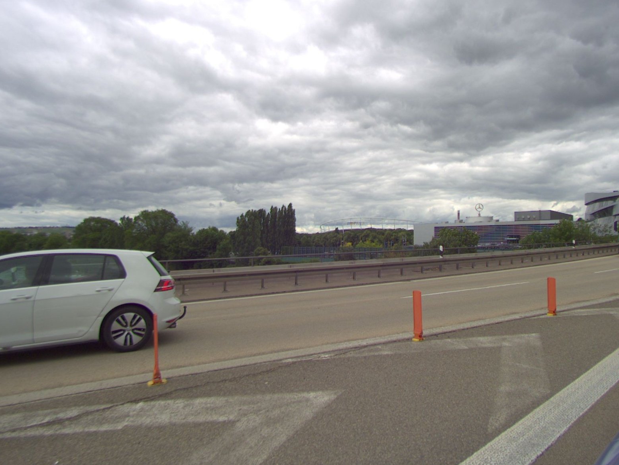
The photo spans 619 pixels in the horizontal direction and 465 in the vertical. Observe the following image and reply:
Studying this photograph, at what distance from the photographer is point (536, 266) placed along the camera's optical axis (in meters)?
20.6

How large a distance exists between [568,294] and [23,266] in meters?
11.2

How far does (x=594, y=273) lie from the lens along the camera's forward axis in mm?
15642

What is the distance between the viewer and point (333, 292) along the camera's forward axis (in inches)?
483

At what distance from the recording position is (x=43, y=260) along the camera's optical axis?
545cm

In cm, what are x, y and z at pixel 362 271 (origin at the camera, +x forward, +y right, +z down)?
(1726, 231, 163)

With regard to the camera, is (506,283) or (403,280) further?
(403,280)

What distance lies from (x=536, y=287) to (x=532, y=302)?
3.30m

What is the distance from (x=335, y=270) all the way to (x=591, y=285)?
8.12 meters

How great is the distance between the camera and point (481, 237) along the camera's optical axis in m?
75.4

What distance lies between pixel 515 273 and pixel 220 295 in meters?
12.6

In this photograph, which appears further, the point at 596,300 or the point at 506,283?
the point at 506,283

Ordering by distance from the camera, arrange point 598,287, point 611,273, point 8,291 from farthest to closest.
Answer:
point 611,273, point 598,287, point 8,291

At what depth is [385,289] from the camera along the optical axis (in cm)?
1258

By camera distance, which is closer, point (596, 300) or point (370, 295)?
point (596, 300)

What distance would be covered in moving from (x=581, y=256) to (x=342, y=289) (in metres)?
22.7

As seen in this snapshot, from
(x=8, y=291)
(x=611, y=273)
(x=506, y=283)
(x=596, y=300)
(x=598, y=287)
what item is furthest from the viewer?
(x=611, y=273)

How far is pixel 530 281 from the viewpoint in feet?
43.9

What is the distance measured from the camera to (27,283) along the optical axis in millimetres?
5571

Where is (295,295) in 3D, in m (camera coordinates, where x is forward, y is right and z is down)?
(11.84, -0.39, 1.81)

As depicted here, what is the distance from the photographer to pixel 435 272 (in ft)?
57.7

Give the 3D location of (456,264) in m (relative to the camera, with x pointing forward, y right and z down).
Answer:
(20.77, 7.78, 1.64)

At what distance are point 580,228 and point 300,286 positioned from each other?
58.7m
